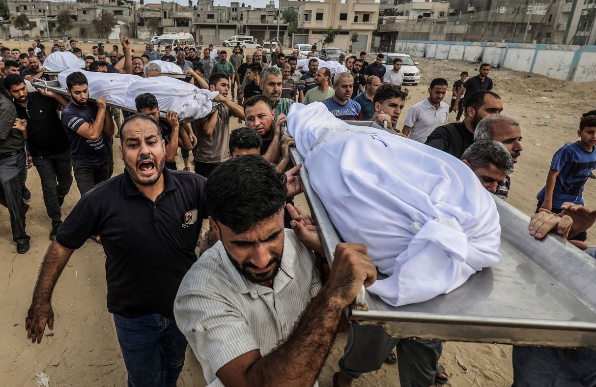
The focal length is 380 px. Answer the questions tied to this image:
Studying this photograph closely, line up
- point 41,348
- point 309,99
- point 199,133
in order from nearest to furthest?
1. point 41,348
2. point 199,133
3. point 309,99

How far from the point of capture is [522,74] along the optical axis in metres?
22.7

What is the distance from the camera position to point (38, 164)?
4198 mm

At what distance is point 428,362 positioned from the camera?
7.44ft

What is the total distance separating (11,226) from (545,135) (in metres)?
11.8

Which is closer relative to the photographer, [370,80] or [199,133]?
[199,133]

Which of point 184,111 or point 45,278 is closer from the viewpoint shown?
point 45,278

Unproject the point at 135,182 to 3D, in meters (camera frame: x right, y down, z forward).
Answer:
(-0.91, -0.06, 2.08)

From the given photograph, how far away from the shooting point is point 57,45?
12.7 m

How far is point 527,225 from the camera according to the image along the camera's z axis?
163 centimetres

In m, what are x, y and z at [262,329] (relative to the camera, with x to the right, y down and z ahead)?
(-0.13, 0.48, 1.35)

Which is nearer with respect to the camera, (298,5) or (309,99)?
(309,99)

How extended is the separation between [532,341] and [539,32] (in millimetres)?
35964

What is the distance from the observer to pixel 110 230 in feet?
6.61

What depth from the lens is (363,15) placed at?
4700 cm

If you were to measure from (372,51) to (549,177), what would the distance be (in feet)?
145

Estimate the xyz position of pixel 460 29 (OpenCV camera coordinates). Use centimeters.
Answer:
(1333, -1358, 3282)

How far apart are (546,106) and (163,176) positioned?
1654 centimetres

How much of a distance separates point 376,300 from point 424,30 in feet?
132

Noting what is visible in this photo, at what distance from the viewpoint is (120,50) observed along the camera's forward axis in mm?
31835

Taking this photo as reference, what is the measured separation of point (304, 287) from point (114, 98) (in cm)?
378

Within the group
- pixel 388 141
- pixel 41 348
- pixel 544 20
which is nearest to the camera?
pixel 388 141

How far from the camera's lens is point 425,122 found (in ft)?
16.5
